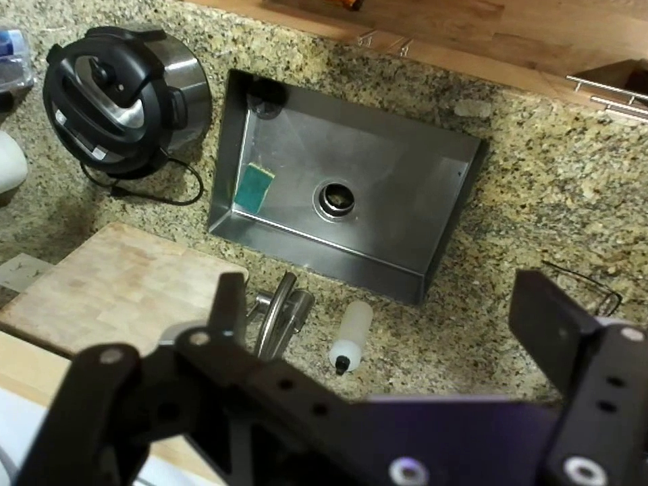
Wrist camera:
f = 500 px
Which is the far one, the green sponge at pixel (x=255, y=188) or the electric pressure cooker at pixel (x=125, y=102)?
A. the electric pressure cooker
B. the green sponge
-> B.
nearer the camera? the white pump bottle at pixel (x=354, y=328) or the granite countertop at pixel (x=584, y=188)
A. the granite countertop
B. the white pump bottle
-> A.
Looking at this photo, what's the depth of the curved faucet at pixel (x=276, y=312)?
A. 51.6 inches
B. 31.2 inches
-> B.
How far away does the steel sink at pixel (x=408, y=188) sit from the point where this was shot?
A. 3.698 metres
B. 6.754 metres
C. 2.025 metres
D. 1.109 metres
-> D.
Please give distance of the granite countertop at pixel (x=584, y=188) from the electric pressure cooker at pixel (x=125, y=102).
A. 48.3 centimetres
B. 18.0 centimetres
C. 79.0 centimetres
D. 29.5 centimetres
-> C.
